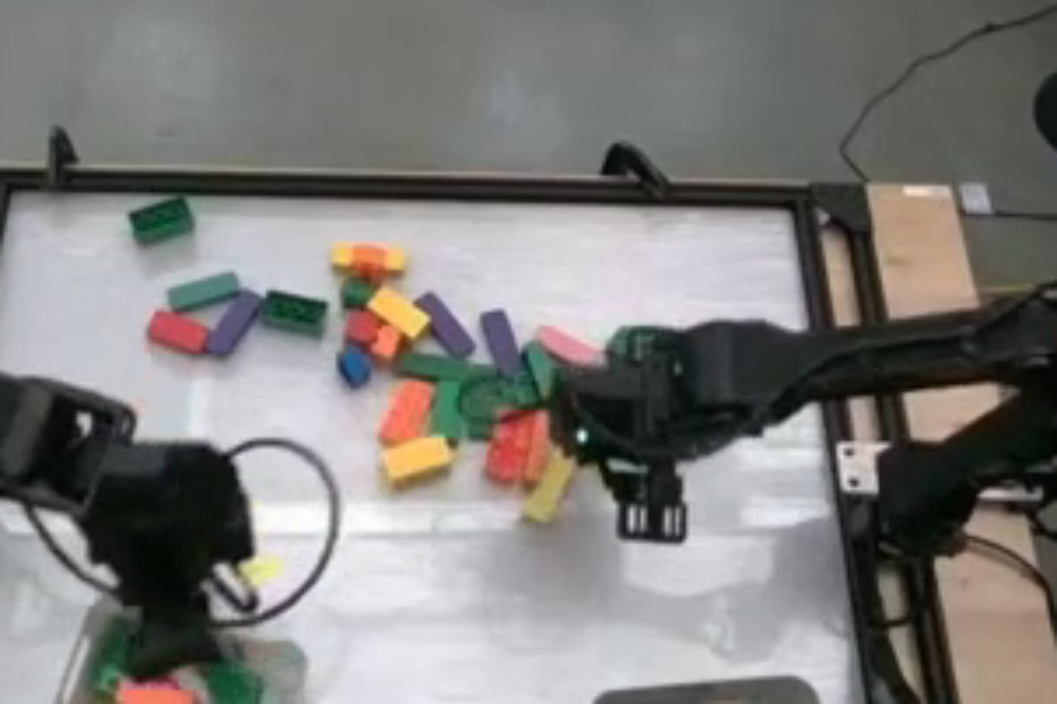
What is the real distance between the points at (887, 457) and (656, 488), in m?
0.203
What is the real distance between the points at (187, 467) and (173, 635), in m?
0.123
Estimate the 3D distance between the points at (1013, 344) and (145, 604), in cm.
59.8
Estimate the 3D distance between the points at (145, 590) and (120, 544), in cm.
4.6
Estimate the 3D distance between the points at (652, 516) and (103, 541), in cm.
43.7
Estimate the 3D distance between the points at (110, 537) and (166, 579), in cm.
5.7
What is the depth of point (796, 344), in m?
0.743
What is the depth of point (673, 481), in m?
0.929
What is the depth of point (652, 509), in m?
0.911
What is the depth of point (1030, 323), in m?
0.672
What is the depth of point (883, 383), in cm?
72.1
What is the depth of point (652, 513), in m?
0.910
